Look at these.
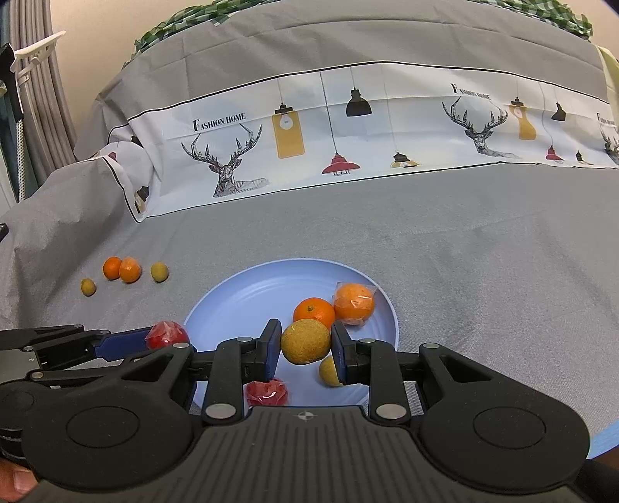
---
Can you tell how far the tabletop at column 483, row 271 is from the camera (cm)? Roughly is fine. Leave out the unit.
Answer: 29
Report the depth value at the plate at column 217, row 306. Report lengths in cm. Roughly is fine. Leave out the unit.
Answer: 30
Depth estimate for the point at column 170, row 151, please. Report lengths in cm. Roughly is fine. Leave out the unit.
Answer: 61
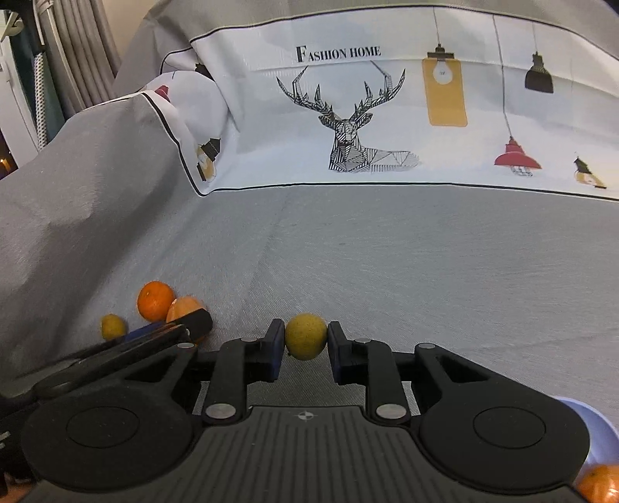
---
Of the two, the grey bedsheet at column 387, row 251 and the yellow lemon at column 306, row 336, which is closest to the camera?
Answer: yellow lemon
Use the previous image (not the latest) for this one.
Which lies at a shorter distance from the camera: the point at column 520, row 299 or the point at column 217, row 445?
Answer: point at column 217, row 445
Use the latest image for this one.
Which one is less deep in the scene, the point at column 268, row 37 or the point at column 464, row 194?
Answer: point at column 464, row 194
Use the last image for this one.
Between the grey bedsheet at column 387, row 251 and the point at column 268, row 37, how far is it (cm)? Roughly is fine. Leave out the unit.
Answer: 38
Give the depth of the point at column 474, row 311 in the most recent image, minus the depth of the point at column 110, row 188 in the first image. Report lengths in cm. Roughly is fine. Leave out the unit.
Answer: -28
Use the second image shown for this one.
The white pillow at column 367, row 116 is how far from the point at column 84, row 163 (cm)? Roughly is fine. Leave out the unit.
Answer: 38
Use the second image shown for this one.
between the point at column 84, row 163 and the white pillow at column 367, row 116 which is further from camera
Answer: white pillow at column 367, row 116
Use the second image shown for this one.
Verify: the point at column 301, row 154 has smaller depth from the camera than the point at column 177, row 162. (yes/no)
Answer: no
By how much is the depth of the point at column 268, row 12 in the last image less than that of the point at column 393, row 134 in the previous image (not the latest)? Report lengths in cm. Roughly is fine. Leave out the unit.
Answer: 27
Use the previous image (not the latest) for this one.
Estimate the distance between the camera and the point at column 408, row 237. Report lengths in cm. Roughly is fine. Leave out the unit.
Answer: 37
